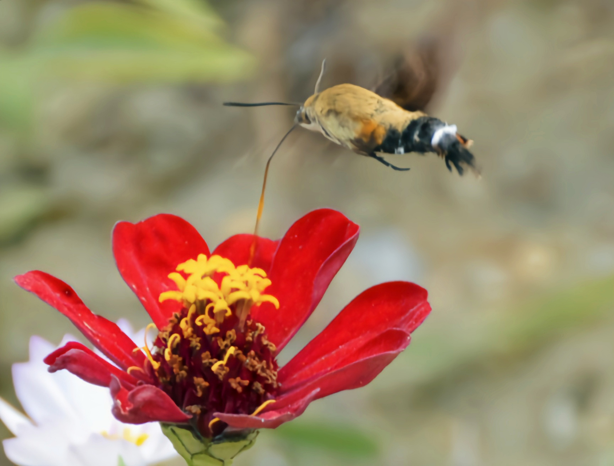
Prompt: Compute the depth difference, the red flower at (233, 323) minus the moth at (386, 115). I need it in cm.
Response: 2.5 cm

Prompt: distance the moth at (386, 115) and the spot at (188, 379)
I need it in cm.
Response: 4.8 cm

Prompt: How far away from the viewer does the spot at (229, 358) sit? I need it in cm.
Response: 14.1 cm

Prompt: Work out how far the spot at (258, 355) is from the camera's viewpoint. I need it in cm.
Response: 14.4 cm

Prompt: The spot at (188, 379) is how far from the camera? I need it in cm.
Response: 13.8 cm

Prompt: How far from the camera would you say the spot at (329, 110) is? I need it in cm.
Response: 12.1 cm

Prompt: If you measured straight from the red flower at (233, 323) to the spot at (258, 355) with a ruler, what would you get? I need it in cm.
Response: 0.6 cm

